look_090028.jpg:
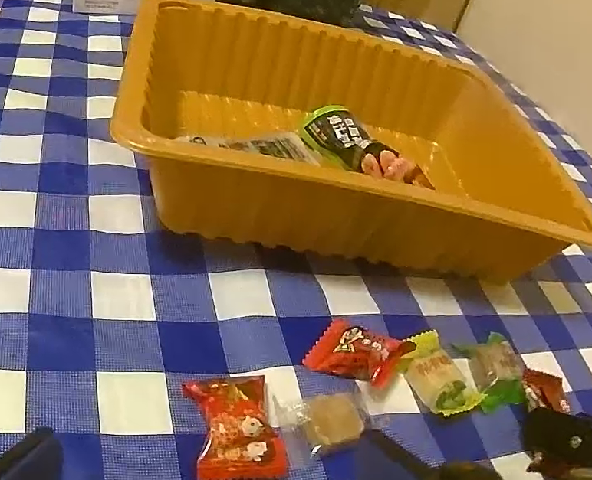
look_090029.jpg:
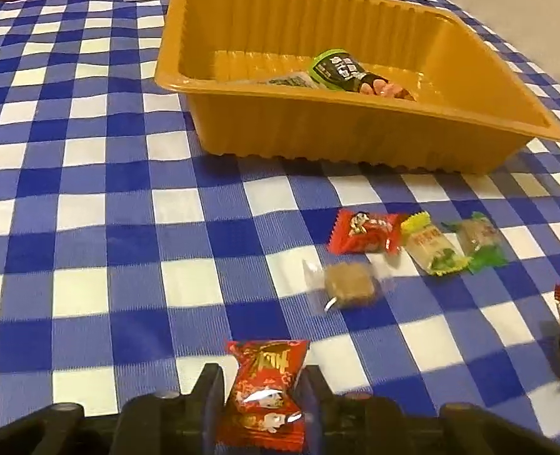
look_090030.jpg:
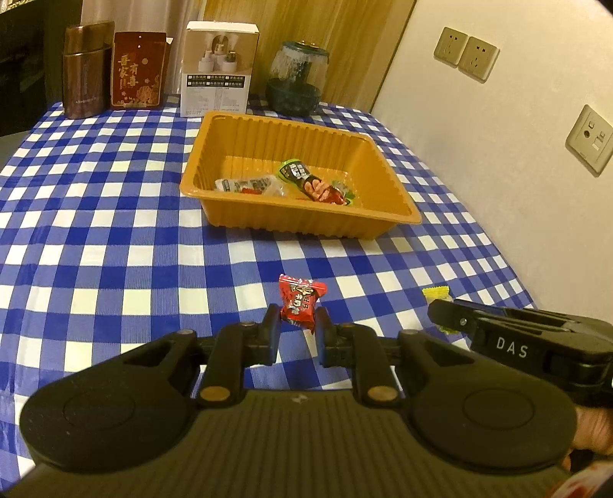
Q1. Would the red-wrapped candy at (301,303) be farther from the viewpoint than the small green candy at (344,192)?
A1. No

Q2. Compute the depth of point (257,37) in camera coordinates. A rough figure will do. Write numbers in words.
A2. Four hundred eleven millimetres

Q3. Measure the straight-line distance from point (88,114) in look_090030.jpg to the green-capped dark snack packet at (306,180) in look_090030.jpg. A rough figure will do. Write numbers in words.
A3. Four hundred fifty-eight millimetres

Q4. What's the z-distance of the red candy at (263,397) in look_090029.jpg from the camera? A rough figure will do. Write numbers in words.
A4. One hundred forty-three millimetres

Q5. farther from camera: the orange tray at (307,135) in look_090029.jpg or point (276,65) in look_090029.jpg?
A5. Point (276,65) in look_090029.jpg

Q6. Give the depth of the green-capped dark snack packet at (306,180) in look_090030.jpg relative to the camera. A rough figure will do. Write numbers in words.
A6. Three hundred eighty-six millimetres

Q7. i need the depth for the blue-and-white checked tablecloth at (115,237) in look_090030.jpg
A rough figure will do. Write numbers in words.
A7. Two hundred sixty-five millimetres

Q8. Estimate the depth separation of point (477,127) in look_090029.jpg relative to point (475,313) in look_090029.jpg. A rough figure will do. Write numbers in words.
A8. Thirty-eight millimetres

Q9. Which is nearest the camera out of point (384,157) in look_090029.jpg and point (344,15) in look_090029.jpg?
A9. Point (384,157) in look_090029.jpg

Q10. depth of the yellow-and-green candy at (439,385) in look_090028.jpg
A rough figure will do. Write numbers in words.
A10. Two hundred forty-one millimetres

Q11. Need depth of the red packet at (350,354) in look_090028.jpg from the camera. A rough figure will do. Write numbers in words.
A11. Two hundred thirty-eight millimetres

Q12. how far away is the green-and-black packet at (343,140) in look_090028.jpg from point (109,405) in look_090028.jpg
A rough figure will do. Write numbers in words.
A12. Two hundred thirty-eight millimetres

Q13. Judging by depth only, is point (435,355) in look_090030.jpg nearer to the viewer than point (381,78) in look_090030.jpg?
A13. Yes

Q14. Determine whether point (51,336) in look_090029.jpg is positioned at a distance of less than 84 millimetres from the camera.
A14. No

